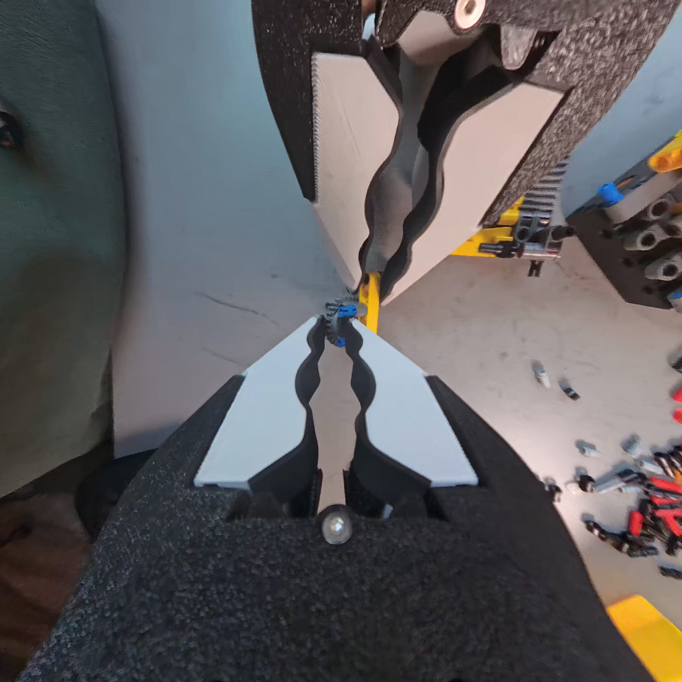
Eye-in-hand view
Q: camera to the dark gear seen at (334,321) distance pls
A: Around 14.5 cm
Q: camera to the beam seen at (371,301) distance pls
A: Around 15.0 cm
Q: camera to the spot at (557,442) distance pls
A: Around 17.8 cm
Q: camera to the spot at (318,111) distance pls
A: Around 8.0 cm
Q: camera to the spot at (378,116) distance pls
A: Around 8.0 cm
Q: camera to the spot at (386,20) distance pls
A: Around 6.3 cm
